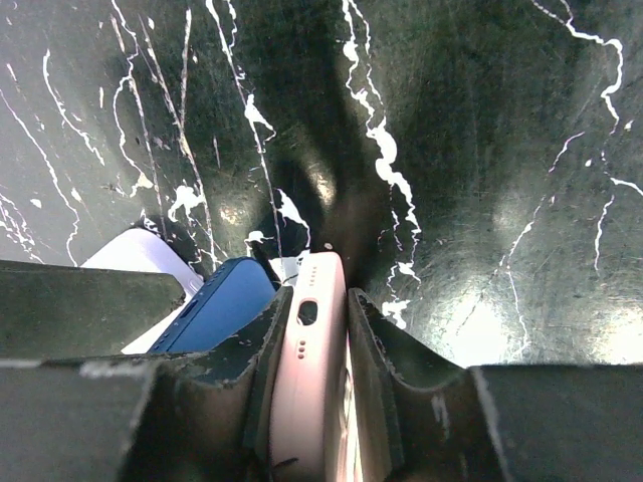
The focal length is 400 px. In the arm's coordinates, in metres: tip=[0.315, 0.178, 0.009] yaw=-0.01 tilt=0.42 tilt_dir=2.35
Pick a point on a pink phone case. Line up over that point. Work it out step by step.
Pink phone case: at (306, 414)
Where the gripper would land: (324, 288)
Error right in the picture: about 0.017 m, after correcting for the viewing angle (in raw pixels, the point is left of the landing spot)
Error up in the picture: about 0.020 m, after correcting for the viewing angle (in raw pixels, the point is below the landing spot)
Picture right, in the arm's axes = (cos(yaw), sin(yaw)) = (cos(-0.01), sin(-0.01)) = (1.000, -0.010)
Picture up, in the arm's axes = (-sin(yaw), cos(yaw)) = (0.010, 1.000)
Move = error right * picture right + error up * picture up = 0.017 * (1.000, -0.010) + 0.020 * (0.010, 1.000) = (0.017, 0.020) m
Target = tip + move = (0.315, 0.178) + (0.017, 0.020) = (0.332, 0.198) m
Length of the move = sqrt(0.017^2 + 0.020^2) = 0.026 m
Lined up already (within 0.02 m)? 0.026 >= 0.02, so no
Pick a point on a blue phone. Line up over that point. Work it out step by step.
Blue phone: at (239, 290)
Where the gripper would land: (324, 288)
Error right in the picture: about -0.024 m
Error up in the picture: about 0.010 m
Picture right, in the arm's axes = (cos(yaw), sin(yaw)) = (cos(-0.01), sin(-0.01)) = (1.000, -0.010)
Picture up, in the arm's axes = (-sin(yaw), cos(yaw)) = (0.010, 1.000)
Move = error right * picture right + error up * picture up = -0.024 * (1.000, -0.010) + 0.010 * (0.010, 1.000) = (-0.024, 0.010) m
Target = tip + move = (0.315, 0.178) + (-0.024, 0.010) = (0.291, 0.188) m
Length of the move = sqrt((-0.024)^2 + 0.010^2) = 0.026 m
Lined up already (within 0.02 m)? 0.026 >= 0.02, so no
